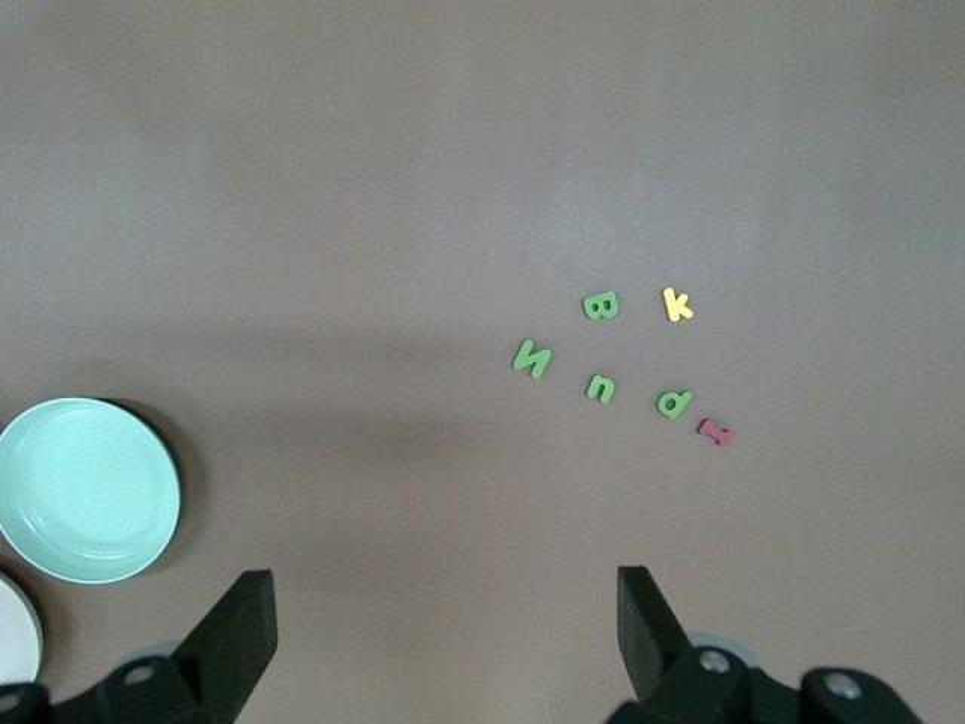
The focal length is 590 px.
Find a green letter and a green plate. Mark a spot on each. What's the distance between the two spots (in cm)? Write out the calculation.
Green letter: pixel (537, 361), depth: about 58.5 cm
Green plate: pixel (88, 475), depth: about 61.3 cm
Offset in the image plane: about 48.8 cm
Depth offset = 61.3 - 58.5 = 2.8 cm
Distance = sqrt(offset in the image plane^2 + depth offset^2) = sqrt(48.8^2 + 2.8^2) = 48.9 cm
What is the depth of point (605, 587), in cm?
61.7
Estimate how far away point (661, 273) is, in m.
0.57
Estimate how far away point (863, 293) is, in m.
0.57
